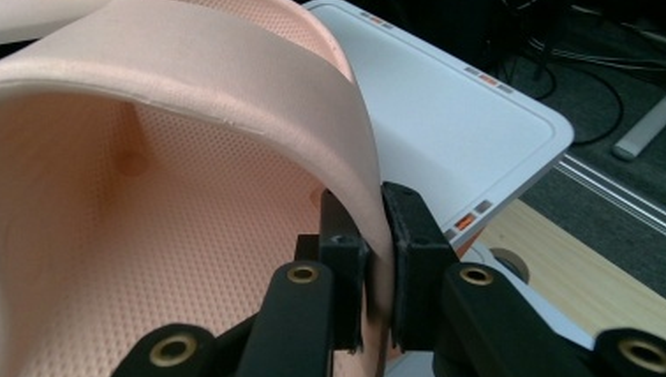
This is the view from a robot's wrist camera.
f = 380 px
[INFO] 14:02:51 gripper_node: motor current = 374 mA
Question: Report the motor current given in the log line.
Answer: The motor current is 374 mA.

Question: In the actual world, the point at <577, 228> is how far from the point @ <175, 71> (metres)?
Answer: 1.292 m

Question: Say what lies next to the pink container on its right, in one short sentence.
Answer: A white tray or board with rounded corners is next to the pink container.

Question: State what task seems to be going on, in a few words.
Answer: Gripping a pink basket by its rim.

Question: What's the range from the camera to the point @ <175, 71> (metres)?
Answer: 0.071 m

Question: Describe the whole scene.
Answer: A black two-jawed gripper is closed on the rim of a pale pink, basket-like container with a dimpled inner surface. Behind it is a white tray or board with rounded corners and small orange and grey marks along its edges. A light wooden surface, dark grey carpet and some cables are visible on the right.

